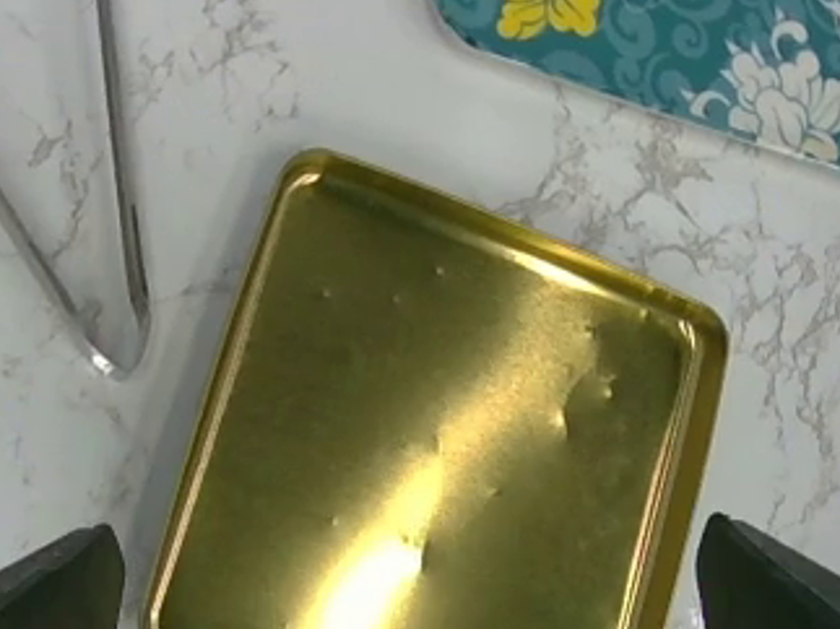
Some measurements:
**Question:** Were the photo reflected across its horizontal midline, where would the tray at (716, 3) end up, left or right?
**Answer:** right

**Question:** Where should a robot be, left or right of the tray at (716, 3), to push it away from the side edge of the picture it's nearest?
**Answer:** right

